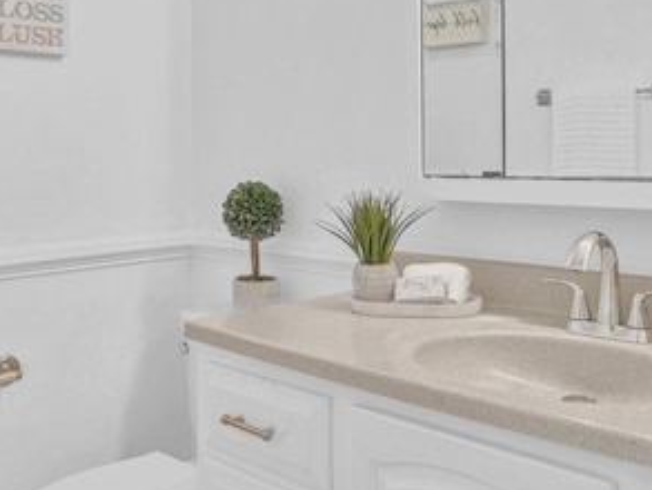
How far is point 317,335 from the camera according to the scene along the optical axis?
147 cm

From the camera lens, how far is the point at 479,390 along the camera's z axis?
44.7 inches

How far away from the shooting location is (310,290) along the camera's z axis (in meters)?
2.16

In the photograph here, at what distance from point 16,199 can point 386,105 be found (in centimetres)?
100

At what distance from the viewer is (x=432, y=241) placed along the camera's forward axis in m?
1.87

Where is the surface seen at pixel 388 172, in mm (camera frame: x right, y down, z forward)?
(149, -176, 1942)

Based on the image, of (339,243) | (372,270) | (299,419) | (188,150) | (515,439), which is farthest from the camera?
(188,150)

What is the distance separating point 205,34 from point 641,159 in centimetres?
141

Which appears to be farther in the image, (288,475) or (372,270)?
(372,270)

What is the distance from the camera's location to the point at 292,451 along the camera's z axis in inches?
54.2

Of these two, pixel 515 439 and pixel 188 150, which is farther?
pixel 188 150

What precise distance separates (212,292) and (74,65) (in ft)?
2.55

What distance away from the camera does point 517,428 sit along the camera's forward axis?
1.07 m

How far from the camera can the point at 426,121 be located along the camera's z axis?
1.79m

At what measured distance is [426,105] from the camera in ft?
5.86

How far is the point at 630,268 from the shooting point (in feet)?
5.09

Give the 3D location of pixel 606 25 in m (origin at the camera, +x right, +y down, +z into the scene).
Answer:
(0.52, -0.41, 1.48)

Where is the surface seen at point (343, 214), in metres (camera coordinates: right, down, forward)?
(0.04, -0.08, 2.05)

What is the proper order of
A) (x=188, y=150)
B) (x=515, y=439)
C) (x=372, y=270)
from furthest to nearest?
(x=188, y=150)
(x=372, y=270)
(x=515, y=439)

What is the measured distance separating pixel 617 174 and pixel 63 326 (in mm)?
1510

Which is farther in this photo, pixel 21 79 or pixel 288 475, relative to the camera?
pixel 21 79

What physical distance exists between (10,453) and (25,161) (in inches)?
29.9

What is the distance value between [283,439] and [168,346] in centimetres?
120
